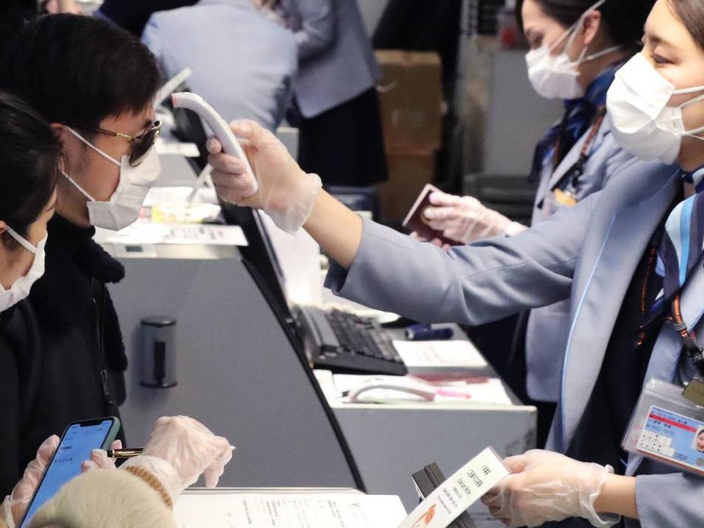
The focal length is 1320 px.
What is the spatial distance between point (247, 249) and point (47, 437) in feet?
4.23

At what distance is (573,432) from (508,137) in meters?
5.15

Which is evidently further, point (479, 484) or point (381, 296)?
point (381, 296)

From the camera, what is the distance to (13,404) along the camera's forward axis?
1754 mm

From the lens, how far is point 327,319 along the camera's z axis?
3.63 meters

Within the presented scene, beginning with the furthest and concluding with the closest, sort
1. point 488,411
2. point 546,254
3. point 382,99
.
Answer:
1. point 382,99
2. point 488,411
3. point 546,254

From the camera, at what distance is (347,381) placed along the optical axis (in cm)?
331

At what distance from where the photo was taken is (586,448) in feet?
7.09

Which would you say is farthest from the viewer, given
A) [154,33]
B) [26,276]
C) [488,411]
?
[154,33]

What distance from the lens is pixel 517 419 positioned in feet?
10.4

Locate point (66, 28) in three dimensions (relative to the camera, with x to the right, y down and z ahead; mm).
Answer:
(-444, -366, 2024)

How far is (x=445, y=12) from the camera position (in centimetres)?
857

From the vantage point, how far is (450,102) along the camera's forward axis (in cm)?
875

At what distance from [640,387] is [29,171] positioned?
1079mm

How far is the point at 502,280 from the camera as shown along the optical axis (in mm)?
2415

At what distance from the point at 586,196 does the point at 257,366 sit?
91 cm

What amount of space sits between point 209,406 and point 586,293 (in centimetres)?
104

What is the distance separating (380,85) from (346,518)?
606cm

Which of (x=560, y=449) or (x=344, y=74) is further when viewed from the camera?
(x=344, y=74)

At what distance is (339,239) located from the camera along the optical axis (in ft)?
7.49

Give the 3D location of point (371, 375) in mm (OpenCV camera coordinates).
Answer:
(50, 285, 3377)

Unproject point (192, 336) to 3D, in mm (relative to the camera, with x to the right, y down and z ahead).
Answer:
(-351, 159, 2884)

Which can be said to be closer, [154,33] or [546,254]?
[546,254]
